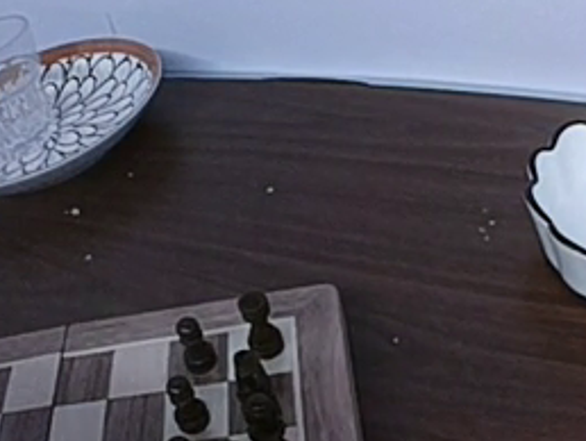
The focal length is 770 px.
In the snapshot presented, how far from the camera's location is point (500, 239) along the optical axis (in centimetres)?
42.1

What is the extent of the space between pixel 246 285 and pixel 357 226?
0.246 feet

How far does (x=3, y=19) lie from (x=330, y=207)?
0.311m

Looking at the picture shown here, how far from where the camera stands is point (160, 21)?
0.656 m

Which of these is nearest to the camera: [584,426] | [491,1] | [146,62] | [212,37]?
[584,426]

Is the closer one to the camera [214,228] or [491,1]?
[214,228]

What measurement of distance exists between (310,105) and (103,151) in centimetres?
15.4

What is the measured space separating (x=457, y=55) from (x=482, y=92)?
0.035m

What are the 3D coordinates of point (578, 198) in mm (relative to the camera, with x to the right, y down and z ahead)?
(160, -14, 413)

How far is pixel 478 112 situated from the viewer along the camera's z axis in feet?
1.723

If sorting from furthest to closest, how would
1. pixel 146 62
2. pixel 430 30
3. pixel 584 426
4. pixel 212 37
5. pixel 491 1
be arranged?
pixel 212 37, pixel 146 62, pixel 430 30, pixel 491 1, pixel 584 426

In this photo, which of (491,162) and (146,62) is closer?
(491,162)

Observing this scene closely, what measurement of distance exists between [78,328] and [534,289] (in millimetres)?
240

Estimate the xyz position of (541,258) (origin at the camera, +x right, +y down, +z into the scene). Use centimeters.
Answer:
(13.5, 1.9, 40.5)

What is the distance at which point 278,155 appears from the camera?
20.63 inches

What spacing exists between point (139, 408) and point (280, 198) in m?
0.185

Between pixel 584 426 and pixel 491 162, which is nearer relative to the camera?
pixel 584 426

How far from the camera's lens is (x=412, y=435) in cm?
33.3

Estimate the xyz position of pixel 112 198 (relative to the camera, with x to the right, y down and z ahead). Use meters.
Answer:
(-0.125, -0.016, 0.524)

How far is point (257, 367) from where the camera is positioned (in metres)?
0.310

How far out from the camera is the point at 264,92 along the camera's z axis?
1.965 ft

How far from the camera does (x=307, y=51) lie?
2.036 ft

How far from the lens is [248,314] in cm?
33.9
